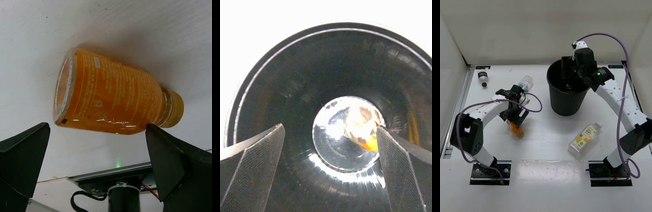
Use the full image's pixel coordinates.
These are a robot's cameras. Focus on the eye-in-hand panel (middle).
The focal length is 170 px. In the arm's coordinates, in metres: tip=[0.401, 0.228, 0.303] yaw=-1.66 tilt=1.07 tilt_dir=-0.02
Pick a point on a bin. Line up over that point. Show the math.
Bin: at (341, 39)
Where the gripper would land: (347, 135)
Gap right in the picture ~ 0.007 m (measured in the arm's xy plane; from this camera angle, the point appears left of the landing spot)
Gap up in the picture ~ 0.105 m
Picture right, in the arm's axes = (cos(yaw), sin(yaw)) = (cos(-1.66), sin(-1.66)) = (-0.089, -0.996)
Picture up, in the arm's axes = (-sin(yaw), cos(yaw)) = (0.996, -0.089)
Move = gap right * picture right + gap up * picture up = 0.007 * (-0.089, -0.996) + 0.105 * (0.996, -0.089) = (0.104, -0.016) m
New position = tip + move = (0.401, 0.228) + (0.104, -0.016) = (0.505, 0.212) m
Distance to move = sqrt(0.104**2 + (-0.016)**2) = 0.105 m
Lined up to begin with (within 0.02 m)? 0.105 >= 0.02, so no
